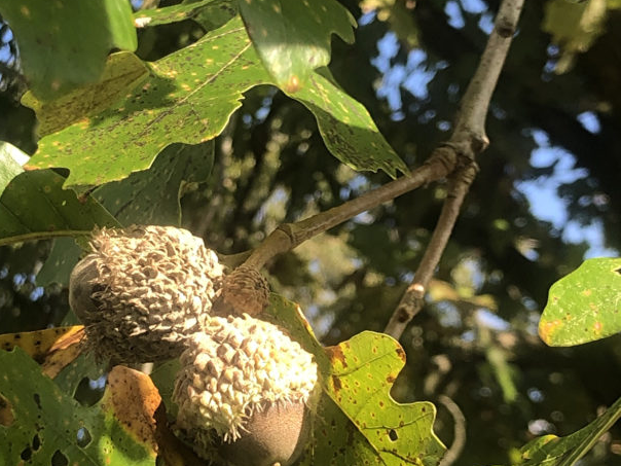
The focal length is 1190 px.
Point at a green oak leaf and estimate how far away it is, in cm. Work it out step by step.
Pixel: (190, 112)
Edges: (48, 121), (358, 103)
Size in the image = sqrt((358 - 48)^2 + (121 - 103)^2) = 311 px
True size ≈ 6.0 cm
Depth = focal length * true size / size in the image = 1190 * 6.0 / 311 = 23.0 cm
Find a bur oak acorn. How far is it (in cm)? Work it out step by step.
Pixel: (143, 291)
Edges: (85, 329), (209, 248)
Size in the image = sqrt((209 - 85)^2 + (329 - 248)^2) = 148 px
True size ≈ 2.7 cm
Depth = focal length * true size / size in the image = 1190 * 2.7 / 148 = 21.7 cm
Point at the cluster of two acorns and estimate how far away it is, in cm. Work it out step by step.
Pixel: (207, 339)
Edges: (95, 233), (301, 450)
Size in the image = sqrt((301 - 95)^2 + (450 - 233)^2) = 299 px
True size ≈ 5.5 cm
Depth = focal length * true size / size in the image = 1190 * 5.5 / 299 = 21.9 cm
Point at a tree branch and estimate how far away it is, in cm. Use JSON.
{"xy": [474, 117], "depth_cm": 28.1}
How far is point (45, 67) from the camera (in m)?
0.17
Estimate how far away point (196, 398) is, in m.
0.21
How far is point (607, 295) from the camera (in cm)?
22.3
